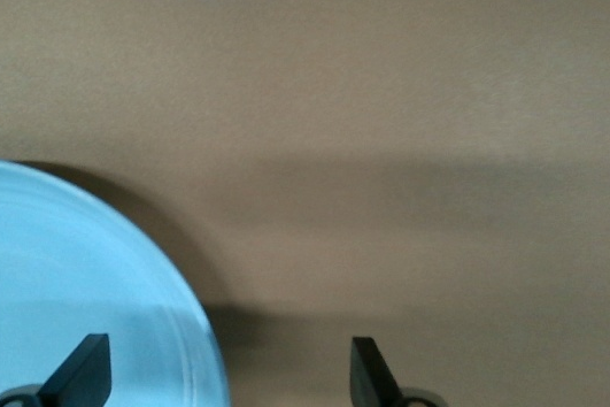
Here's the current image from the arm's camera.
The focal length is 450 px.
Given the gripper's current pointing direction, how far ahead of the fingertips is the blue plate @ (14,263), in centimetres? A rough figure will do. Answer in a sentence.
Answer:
Along the tool axis, the blue plate sits beyond the tool tip by 2 cm.
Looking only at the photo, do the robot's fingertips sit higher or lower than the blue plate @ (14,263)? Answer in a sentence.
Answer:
The robot's fingertips are lower in the photo.
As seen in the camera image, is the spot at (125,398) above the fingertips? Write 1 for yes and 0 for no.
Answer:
0.
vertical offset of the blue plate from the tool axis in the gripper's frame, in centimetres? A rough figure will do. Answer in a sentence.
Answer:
On the wrist cam picture, the blue plate is away from where the fingers aim, vertically, by 3 cm up.
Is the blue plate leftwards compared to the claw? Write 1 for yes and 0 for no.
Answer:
1
